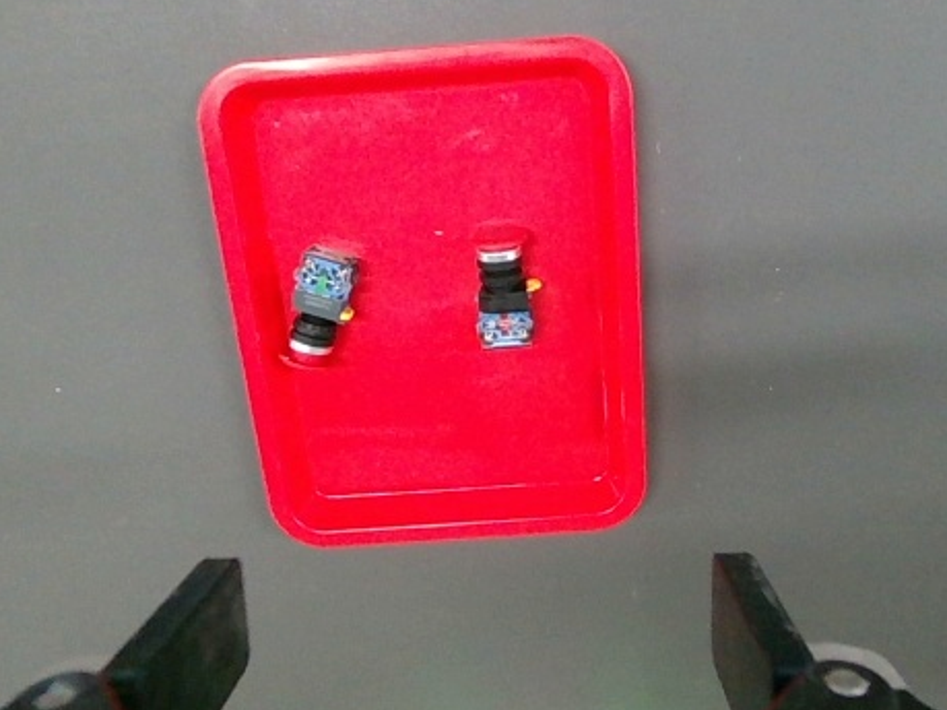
<question>In the gripper's frame, where vertically is the tray at column 423, row 153 compared with the gripper's line of pointing? (Unit: centimeters)
If it isn't there, say None.</question>
<answer>12.9 up</answer>
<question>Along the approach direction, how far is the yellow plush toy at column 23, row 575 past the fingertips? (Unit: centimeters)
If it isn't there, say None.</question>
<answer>None</answer>
